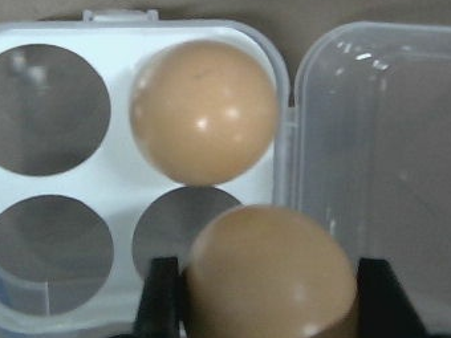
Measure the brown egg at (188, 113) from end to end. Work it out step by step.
Physical size ≈ 4.1 cm
Opposite edges: (130, 113), (277, 113)
Apparent size = 277 - 130 = 147 px
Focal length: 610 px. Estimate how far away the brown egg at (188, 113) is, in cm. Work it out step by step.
Distance from the camera = focal length × physical size / apparent size = 610 × 4.1 / 147 = 17.0 cm
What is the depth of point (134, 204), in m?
0.20
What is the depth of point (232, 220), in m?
0.15
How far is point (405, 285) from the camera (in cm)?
24.1
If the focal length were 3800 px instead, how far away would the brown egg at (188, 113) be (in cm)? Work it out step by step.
Distance from the camera = focal length × physical size / apparent size = 3800 × 4.1 / 147 = 106.0 cm
